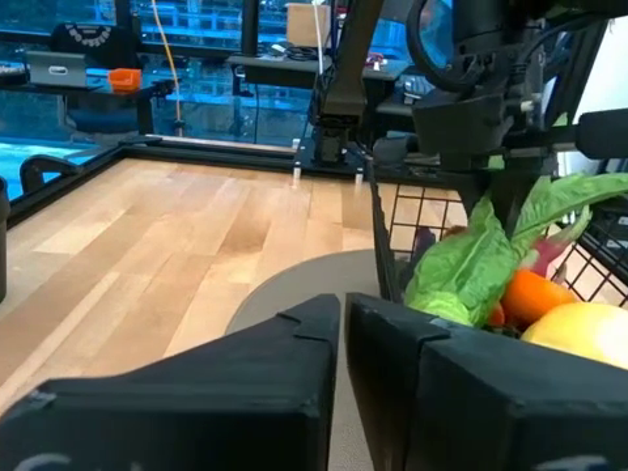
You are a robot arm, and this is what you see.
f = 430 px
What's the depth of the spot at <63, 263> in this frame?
47.4 cm

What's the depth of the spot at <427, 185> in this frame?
86.1 cm

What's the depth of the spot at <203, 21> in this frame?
302.5 cm

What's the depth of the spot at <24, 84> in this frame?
208.3 cm

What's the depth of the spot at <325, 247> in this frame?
58.9 cm

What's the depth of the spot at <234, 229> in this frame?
61.5 cm

